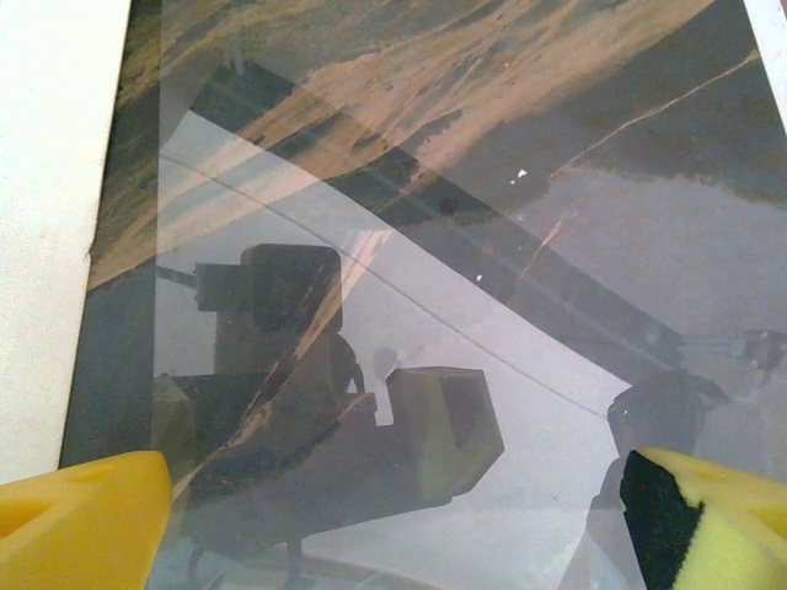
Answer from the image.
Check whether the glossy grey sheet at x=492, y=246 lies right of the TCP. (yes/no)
yes

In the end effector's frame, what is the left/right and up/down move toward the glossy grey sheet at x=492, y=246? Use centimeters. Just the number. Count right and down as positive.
2.5, -2.9

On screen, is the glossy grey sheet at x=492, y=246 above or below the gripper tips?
above

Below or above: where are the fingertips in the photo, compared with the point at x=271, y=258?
below

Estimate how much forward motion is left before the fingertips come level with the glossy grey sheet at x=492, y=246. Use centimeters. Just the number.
5.1

